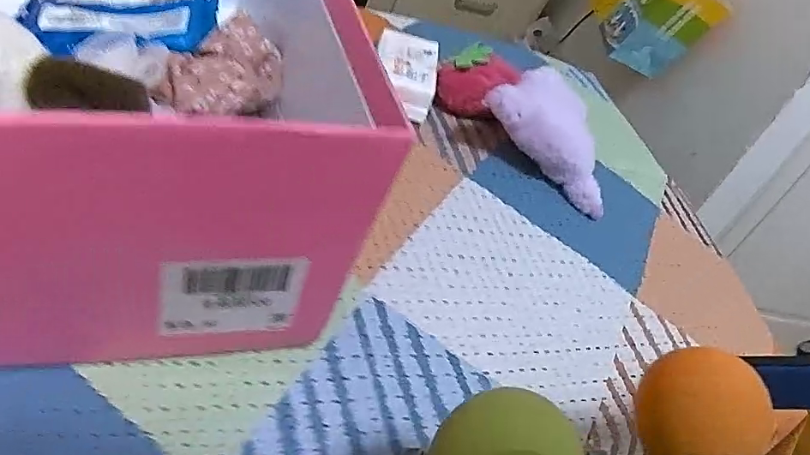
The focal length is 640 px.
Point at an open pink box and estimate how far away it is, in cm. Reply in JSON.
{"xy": [64, 233], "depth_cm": 14.5}
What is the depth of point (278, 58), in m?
0.283
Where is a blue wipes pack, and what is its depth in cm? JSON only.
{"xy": [120, 19], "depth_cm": 27.6}
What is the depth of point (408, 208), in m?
0.333
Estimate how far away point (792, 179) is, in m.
0.968
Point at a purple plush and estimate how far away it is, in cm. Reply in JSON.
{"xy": [553, 126], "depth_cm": 37.7}
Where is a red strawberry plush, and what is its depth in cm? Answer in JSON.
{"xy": [471, 83], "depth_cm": 39.8}
